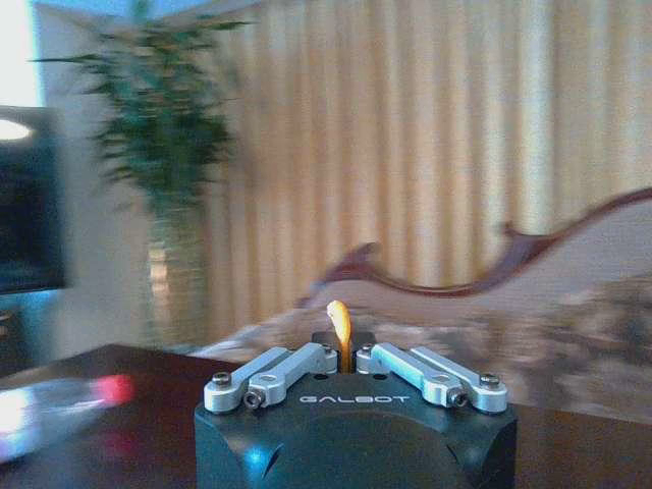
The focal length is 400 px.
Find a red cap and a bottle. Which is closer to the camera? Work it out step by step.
Red cap: pixel (114, 389), depth ≈ 45.6 cm
Bottle: pixel (46, 412), depth ≈ 38.5 cm
Depths: 38.5 < 45.6
Answer: bottle
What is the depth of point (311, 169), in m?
2.40
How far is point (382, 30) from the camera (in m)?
2.14
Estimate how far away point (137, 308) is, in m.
2.79
